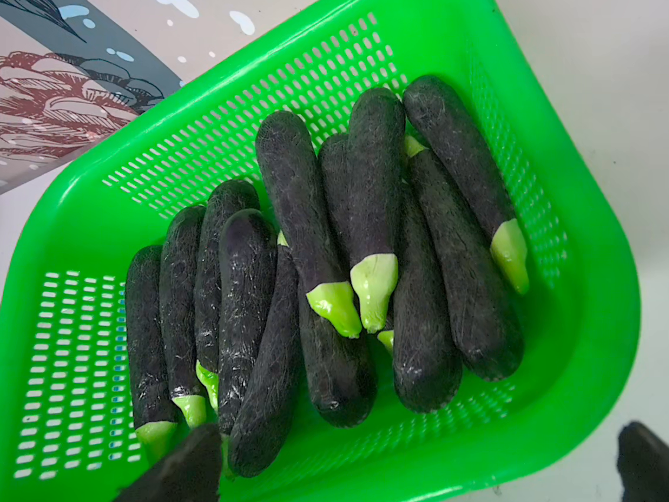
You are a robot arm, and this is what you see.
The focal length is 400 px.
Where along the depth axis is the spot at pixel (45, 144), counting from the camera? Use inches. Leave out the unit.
24.4

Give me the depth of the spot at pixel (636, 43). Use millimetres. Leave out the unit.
228

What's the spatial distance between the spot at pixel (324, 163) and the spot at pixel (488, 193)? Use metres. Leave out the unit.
0.123

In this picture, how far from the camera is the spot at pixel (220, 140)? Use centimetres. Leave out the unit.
32.9

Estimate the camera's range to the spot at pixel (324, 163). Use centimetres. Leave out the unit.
29.4

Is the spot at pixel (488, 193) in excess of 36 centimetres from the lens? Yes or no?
no

